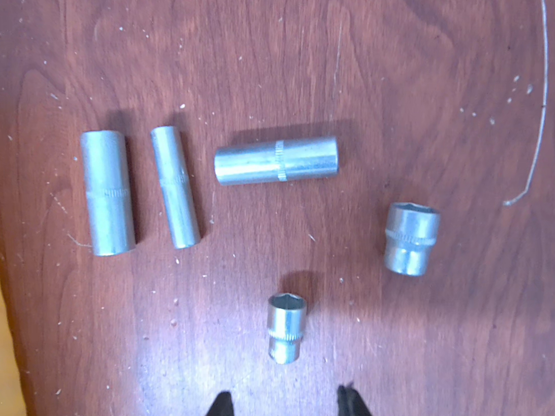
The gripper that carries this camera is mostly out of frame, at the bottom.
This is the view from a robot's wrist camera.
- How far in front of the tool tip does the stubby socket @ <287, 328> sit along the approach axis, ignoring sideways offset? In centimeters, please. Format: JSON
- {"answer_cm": 3.7}
